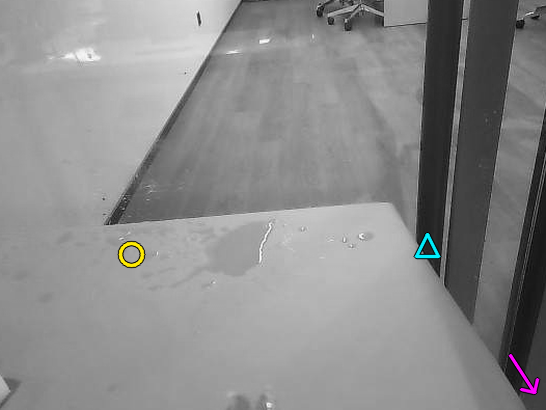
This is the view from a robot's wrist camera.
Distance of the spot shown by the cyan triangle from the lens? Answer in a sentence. From where the picture was taken, the spot shown by the cyan triangle is about 61 centimeters away.
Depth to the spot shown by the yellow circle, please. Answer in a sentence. The z-distance from the camera to the spot shown by the yellow circle is 47 centimeters.
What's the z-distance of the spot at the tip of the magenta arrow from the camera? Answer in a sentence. The scene depth at the spot at the tip of the magenta arrow is 60 centimeters.
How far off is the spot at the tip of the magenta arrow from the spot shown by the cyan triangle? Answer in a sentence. The segment joining the spot shown by the cyan triangle and the spot at the tip of the magenta arrow has a length of 24 centimeters.
